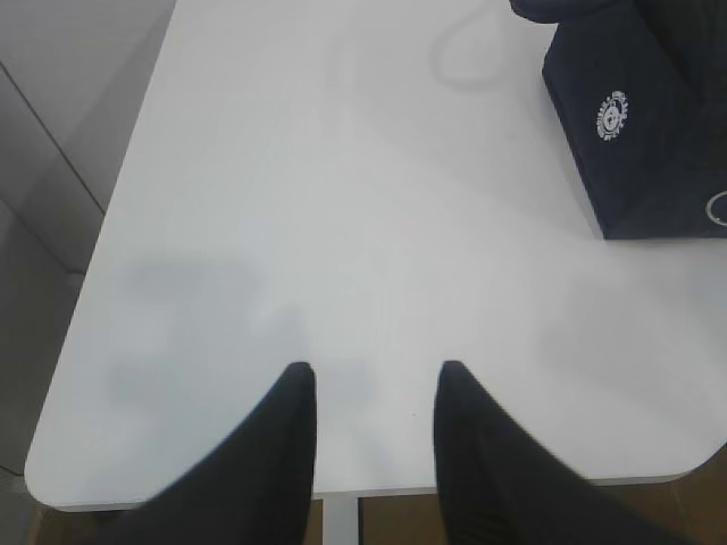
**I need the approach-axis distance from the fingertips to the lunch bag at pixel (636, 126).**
Roughly 11.3in

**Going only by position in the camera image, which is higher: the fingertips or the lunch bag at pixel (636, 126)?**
The lunch bag at pixel (636, 126)

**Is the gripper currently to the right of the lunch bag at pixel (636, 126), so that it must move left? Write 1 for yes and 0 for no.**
0

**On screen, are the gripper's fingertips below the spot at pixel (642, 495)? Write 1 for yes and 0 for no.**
0

